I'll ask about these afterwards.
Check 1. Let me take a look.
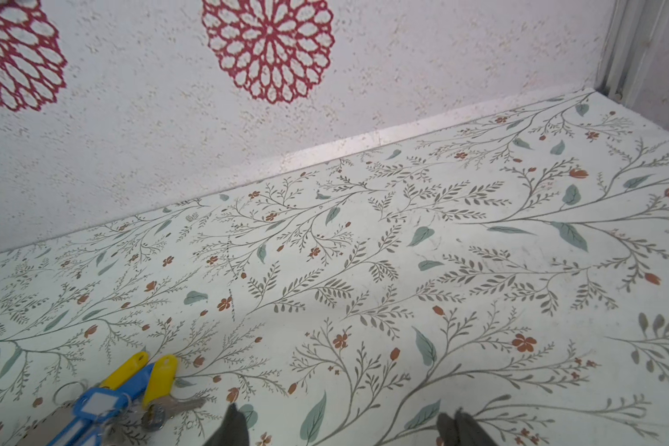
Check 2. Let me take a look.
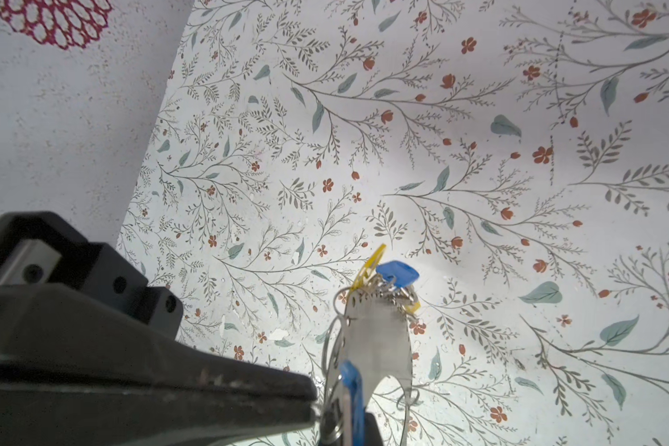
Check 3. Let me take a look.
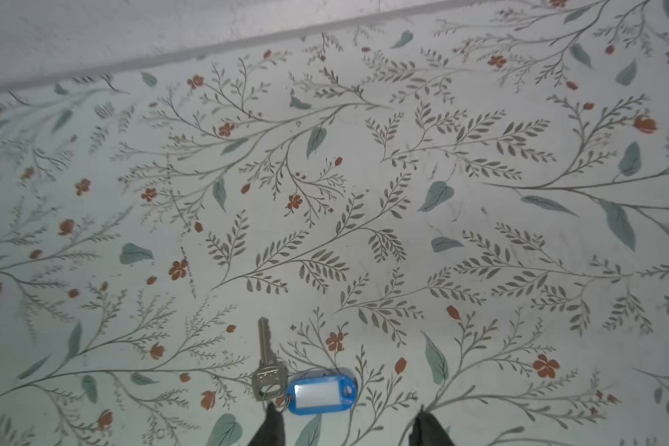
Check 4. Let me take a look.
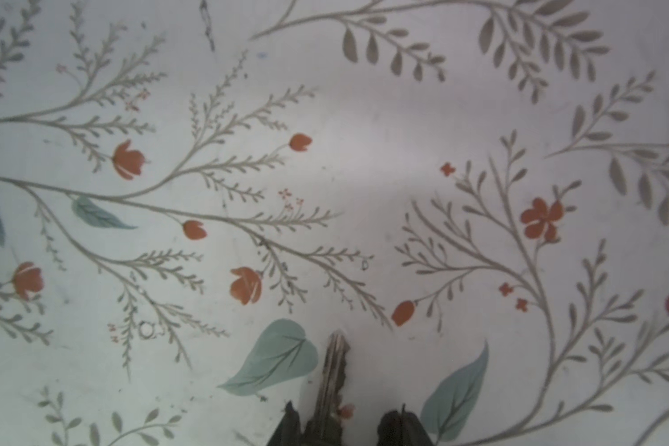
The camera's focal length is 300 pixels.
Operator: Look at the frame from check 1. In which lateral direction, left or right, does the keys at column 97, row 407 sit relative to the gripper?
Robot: left
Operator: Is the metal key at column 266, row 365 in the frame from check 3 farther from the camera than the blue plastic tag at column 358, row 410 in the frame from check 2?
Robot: yes
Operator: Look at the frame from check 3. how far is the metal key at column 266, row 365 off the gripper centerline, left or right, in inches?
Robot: left 2.3 in
